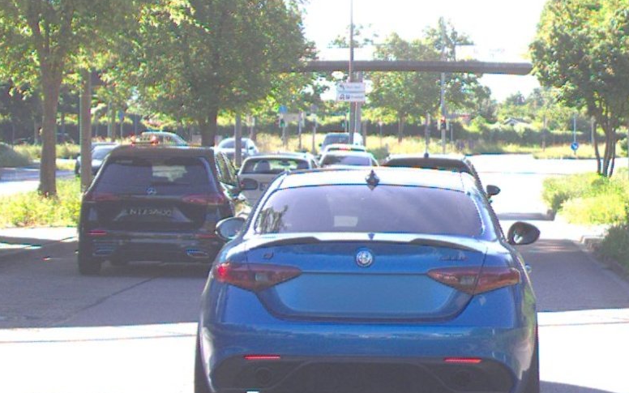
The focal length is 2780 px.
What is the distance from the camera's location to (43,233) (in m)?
40.7

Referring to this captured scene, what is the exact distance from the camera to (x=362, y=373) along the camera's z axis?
13996 millimetres

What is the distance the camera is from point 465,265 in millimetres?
14021

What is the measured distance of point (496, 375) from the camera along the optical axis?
1405 centimetres

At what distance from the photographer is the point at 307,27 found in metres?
77.3

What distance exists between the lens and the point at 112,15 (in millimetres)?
56859

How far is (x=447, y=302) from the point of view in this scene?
14.0 meters

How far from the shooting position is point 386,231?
14.1 meters
